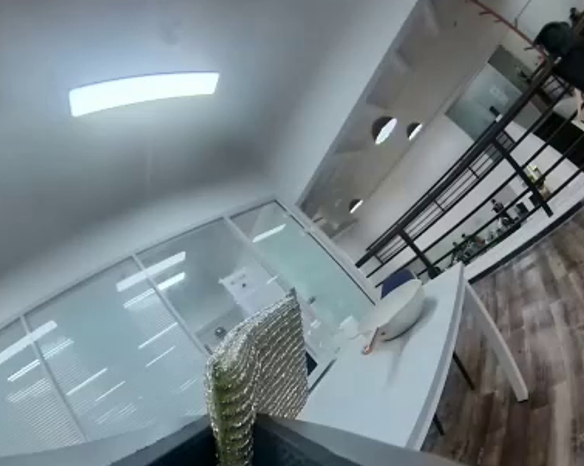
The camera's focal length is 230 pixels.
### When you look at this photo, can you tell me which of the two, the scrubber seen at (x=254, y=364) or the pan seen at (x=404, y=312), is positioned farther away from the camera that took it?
the pan

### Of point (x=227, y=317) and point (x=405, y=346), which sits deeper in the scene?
point (x=227, y=317)

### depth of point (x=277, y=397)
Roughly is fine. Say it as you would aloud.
ten centimetres

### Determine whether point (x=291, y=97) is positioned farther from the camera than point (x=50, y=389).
yes

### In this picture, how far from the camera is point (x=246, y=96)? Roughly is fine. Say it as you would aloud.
two hundred eighty-five centimetres

